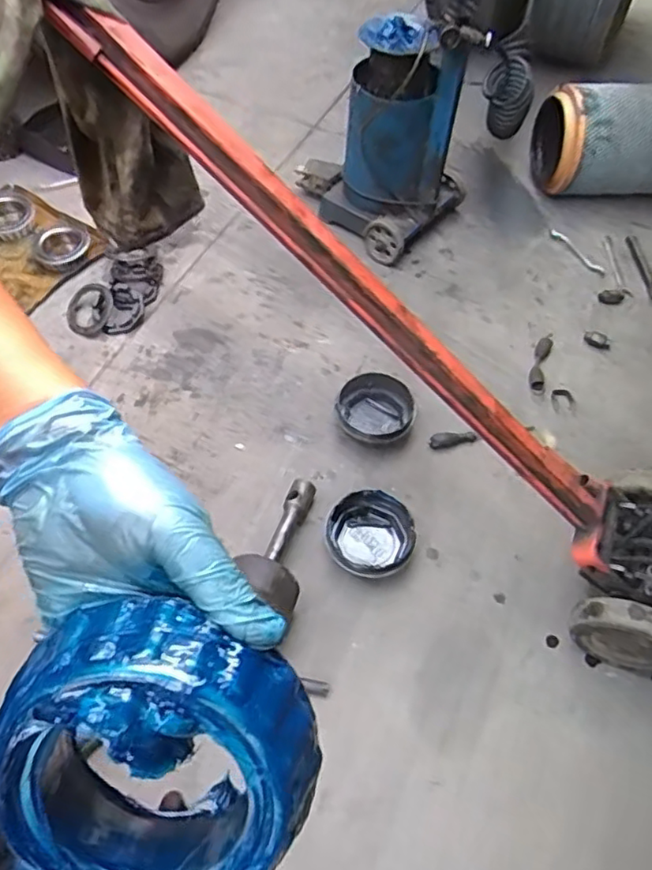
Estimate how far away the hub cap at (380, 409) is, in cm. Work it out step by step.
Edge pixels: (334, 409), (415, 409)
True span ≈ 17.1 cm
Span in the image = 415 - 334 = 81 px
Focal length ≈ 610 px
Depth = focal length × true span / span in the image = 610 × 17.1 / 81 = 128.8 cm
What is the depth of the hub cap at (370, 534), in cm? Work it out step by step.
Edge pixels: (325, 534), (416, 534)
True span ≈ 17.0 cm
Span in the image = 416 - 325 = 91 px
Depth = focal length × true span / span in the image = 610 × 17.0 / 91 = 114.0 cm
